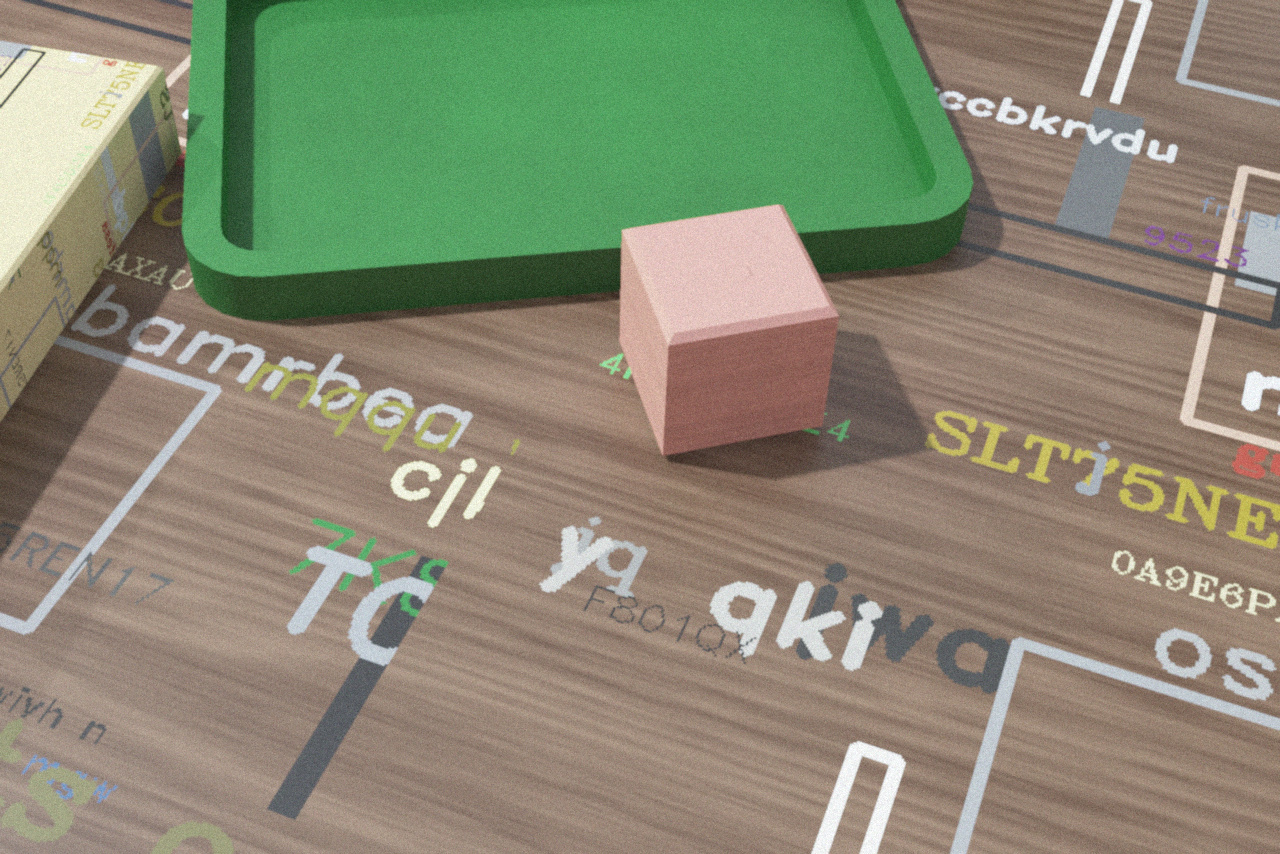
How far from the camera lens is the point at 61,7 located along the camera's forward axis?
384mm

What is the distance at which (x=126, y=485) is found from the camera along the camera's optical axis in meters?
0.29

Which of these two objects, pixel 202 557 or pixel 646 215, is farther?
pixel 646 215

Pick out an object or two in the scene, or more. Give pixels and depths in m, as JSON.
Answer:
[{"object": "block", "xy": [725, 328], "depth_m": 0.276}]

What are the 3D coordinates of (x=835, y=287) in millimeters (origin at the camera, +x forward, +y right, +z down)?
(326, 38, -27)

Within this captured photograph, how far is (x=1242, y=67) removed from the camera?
0.38m

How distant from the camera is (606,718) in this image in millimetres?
259

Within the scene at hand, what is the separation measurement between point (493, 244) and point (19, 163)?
3.46 inches

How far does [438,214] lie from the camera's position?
33.4cm

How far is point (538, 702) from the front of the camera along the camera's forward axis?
0.26 metres

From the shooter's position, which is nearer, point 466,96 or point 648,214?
point 648,214

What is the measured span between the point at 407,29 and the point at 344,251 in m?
0.08

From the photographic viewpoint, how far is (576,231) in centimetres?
31.9

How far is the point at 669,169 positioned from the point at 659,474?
0.263ft

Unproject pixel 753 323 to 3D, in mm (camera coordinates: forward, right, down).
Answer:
(277, 19, -17)

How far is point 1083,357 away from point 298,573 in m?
0.15

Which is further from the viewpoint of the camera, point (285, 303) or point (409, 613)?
point (285, 303)

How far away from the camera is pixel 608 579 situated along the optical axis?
27.7 centimetres
